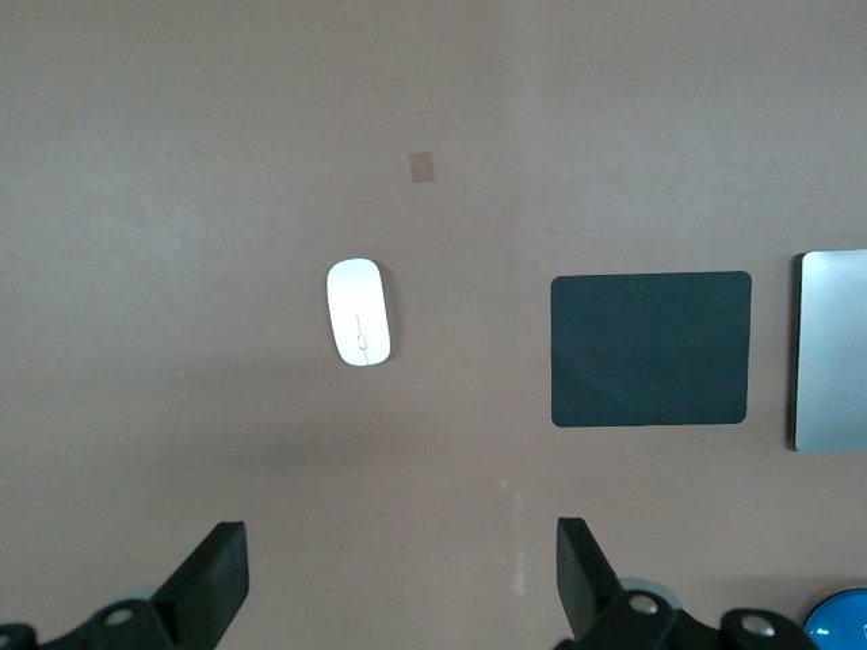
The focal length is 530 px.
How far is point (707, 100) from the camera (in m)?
0.51
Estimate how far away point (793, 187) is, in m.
0.52
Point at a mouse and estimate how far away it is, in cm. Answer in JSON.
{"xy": [356, 298], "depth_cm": 54.4}
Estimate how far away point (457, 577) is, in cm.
59.0
